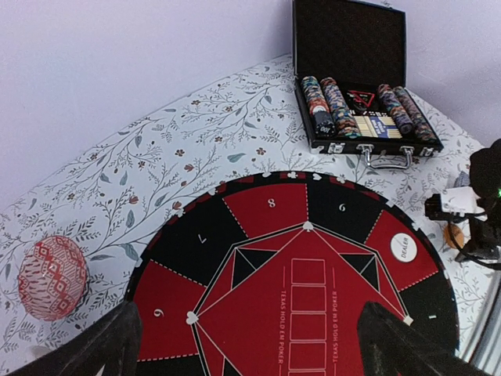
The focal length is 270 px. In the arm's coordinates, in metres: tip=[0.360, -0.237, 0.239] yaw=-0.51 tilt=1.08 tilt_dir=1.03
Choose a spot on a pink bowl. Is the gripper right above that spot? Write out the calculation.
Pink bowl: pixel (52, 278)
Spot straight below the gripper: (241, 344)
Offset right in the picture ≈ -0.273 m
Offset up in the picture ≈ 0.056 m
Picture right, in the arm's axes = (cos(yaw), sin(yaw)) = (cos(-0.51), sin(-0.51)) = (0.873, -0.488)
Picture up, in the arm's axes = (-sin(yaw), cos(yaw)) = (0.488, 0.873)
Move = offset right * picture right + offset up * picture up = -0.273 * (0.873, -0.488) + 0.056 * (0.488, 0.873) = (-0.211, 0.182) m
Goal = tip + move = (0.360, -0.237) + (-0.211, 0.182) = (0.149, -0.055) m
Distance to move = sqrt((-0.211)^2 + 0.182^2) = 0.279 m
Lined up (within 0.02 m)? 0.279 >= 0.02, so no
